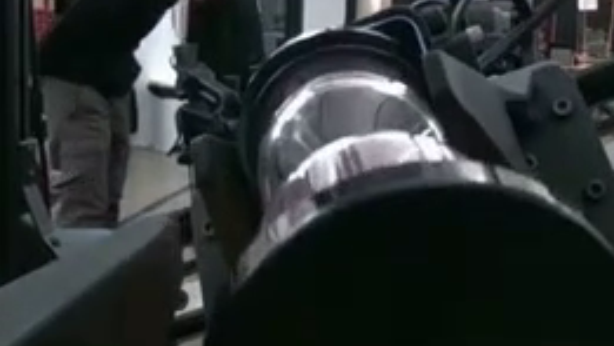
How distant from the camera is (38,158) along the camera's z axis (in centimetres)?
64.5

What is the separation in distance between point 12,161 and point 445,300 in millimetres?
599

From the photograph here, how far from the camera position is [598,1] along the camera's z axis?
208.46 inches

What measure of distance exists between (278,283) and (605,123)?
16.2cm

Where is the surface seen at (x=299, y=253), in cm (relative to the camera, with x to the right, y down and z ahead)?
(0.0, 0.7, 7.3)

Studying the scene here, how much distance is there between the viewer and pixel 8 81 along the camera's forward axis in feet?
2.02

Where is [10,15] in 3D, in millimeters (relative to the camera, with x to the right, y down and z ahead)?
(-226, -122, 607)

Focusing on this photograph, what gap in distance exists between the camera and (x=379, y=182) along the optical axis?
73mm

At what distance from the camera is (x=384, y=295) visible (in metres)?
0.07

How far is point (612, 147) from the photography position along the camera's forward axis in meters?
0.20

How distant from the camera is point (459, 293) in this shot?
73 millimetres

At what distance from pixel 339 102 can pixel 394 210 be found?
0.233ft

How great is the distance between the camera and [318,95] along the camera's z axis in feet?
0.48

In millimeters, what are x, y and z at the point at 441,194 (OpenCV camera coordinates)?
(13, 2, 71)

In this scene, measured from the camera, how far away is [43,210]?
643 mm
